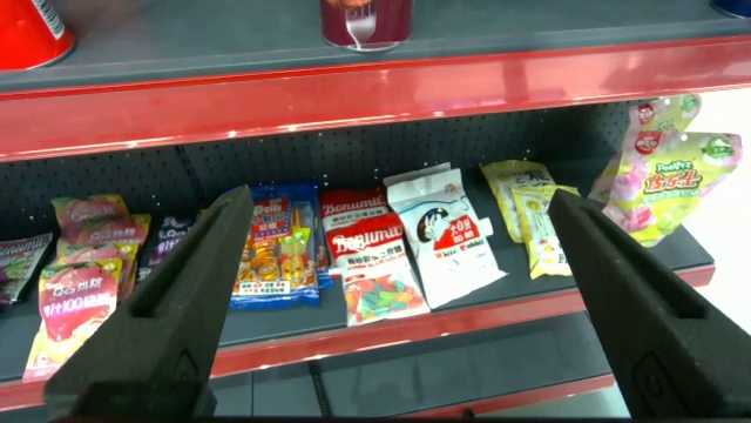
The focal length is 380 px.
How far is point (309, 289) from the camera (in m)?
0.57
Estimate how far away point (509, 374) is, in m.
0.90
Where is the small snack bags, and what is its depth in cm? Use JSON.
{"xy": [440, 235], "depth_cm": 62.5}
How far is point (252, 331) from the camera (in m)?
0.56
